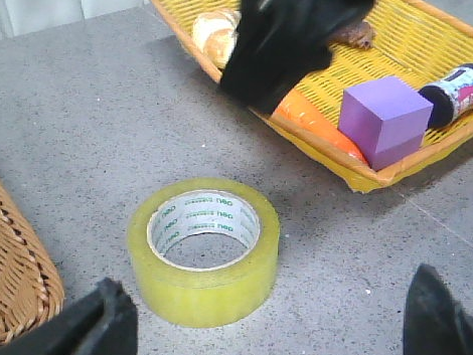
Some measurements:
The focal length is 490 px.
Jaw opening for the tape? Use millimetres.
102 mm.
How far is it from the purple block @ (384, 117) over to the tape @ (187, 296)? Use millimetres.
231 mm.
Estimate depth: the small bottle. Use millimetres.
512 mm.
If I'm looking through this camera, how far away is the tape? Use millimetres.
331 mm.
